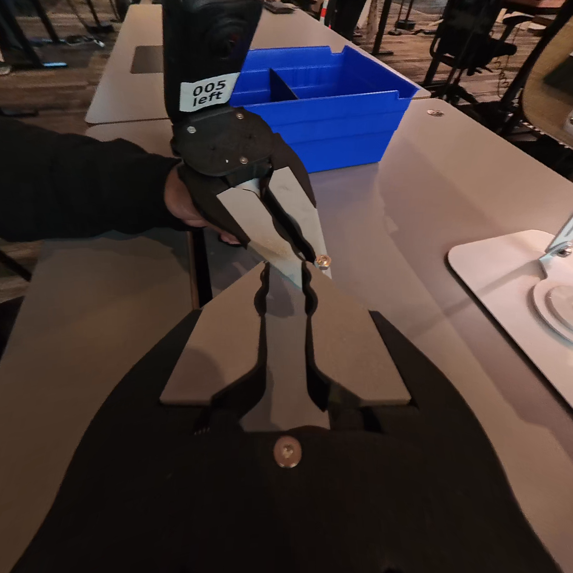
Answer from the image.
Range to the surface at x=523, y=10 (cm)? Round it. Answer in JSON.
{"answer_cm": 161}
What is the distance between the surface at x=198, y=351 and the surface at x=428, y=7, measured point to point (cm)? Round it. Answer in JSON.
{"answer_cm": 776}
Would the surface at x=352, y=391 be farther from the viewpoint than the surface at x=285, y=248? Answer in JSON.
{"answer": false}
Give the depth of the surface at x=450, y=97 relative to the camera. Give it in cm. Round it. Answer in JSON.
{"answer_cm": 235}
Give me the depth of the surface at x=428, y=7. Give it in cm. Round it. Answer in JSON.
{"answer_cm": 474}
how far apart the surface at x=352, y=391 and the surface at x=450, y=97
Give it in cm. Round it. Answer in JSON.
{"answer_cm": 335}
